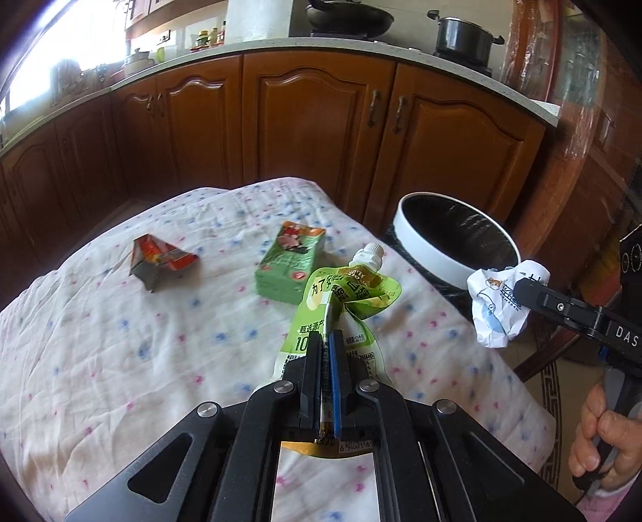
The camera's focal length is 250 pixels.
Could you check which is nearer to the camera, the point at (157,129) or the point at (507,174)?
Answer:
point at (507,174)
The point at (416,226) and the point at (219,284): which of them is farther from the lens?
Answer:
point at (416,226)
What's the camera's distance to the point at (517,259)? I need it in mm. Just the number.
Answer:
281
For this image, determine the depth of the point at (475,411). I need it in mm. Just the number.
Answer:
165
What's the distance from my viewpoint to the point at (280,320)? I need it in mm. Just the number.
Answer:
221
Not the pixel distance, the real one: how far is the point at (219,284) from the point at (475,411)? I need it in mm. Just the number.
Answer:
273
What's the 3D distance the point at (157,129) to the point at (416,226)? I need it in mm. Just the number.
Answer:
1088
